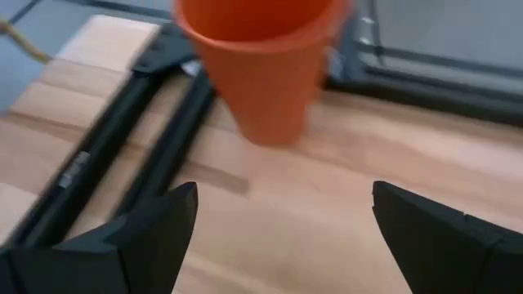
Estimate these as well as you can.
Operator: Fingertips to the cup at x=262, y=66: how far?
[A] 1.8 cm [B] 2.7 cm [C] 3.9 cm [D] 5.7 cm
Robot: D
